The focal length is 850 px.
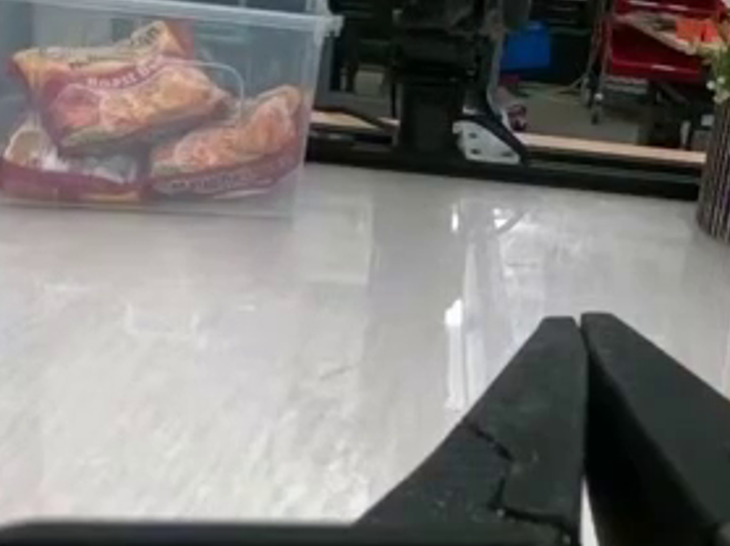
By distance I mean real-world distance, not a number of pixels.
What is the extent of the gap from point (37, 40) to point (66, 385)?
0.243 m

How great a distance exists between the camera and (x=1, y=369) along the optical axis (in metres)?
0.426

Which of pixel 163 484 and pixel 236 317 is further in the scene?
pixel 236 317

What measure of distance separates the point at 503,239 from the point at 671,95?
280.0 cm

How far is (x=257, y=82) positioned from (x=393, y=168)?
211mm

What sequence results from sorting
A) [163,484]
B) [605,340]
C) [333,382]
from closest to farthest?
[605,340] → [163,484] → [333,382]

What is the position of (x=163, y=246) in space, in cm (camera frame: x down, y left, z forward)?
(-1.8, 12.6, 56.6)

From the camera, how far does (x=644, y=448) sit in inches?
2.81

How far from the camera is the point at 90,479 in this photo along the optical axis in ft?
1.179

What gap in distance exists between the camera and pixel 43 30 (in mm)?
542

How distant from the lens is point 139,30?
54.0 centimetres

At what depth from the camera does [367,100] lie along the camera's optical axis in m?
0.779

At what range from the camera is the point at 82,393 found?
16.22 inches

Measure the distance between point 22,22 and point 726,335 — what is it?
473 mm

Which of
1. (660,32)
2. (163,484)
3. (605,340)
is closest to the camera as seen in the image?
(605,340)

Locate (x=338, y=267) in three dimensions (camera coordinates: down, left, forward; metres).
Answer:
(-0.004, 0.015, 0.555)

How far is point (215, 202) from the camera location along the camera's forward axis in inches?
24.30

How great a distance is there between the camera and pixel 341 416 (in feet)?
1.334

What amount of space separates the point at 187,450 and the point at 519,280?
26.0cm

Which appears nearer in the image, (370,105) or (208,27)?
(208,27)

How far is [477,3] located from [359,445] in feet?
0.915

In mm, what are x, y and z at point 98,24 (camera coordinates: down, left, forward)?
(-154, 162, 539)
